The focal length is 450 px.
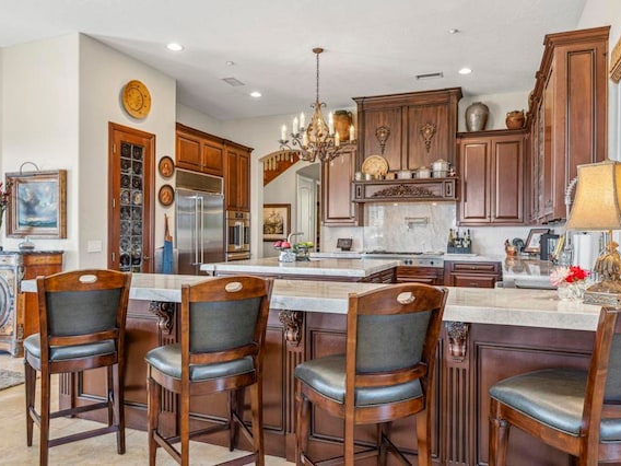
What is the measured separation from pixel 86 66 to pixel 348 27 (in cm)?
253

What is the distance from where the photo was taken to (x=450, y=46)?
4.46 m

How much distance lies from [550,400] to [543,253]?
3.88 m

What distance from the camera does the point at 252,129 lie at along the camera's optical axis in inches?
290

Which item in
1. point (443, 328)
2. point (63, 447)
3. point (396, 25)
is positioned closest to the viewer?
point (443, 328)

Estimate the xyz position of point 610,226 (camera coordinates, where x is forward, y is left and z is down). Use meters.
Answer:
(1.62, -1.10, -0.02)

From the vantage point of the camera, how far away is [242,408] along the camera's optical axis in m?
2.40

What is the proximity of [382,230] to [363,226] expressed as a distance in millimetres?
279

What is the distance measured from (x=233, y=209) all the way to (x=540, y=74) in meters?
4.64

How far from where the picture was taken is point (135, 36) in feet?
14.3

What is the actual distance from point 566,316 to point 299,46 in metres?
3.79

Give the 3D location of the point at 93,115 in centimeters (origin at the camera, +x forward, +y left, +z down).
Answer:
(446, 212, -115)

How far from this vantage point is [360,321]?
1.52m

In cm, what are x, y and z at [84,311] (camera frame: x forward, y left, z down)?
(217, 107, 37)

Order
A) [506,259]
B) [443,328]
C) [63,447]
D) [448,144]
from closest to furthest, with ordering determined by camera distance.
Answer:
[443,328] → [63,447] → [506,259] → [448,144]

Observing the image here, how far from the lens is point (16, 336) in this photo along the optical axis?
4216 millimetres

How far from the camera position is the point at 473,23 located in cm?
396

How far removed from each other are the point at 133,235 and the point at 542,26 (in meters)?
4.56

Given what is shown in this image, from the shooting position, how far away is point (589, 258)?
2.89 m

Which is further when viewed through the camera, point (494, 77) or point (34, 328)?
point (494, 77)

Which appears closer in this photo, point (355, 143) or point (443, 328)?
point (443, 328)

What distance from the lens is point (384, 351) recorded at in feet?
5.12

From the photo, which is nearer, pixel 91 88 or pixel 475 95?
pixel 91 88
